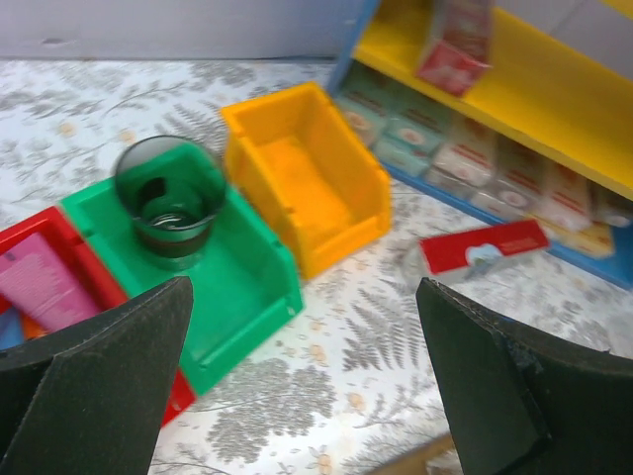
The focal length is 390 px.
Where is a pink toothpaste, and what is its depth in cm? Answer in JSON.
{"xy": [38, 284], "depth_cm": 27.6}
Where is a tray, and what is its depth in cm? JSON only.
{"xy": [295, 158], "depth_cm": 46.6}
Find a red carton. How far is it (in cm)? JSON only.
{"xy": [456, 257], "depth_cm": 42.1}
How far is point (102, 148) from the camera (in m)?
0.401
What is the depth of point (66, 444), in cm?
7.4
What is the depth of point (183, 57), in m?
0.500
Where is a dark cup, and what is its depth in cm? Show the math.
Pixel: (170, 182)
Edges: (148, 138), (201, 249)
Size in the image = sqrt((201 - 148)^2 + (249 - 138)^2) = 123 px
Real size ≈ 10.0 cm
Distance = focal length * real size / size in the image = 390 * 10.0 / 123 = 31.7 cm
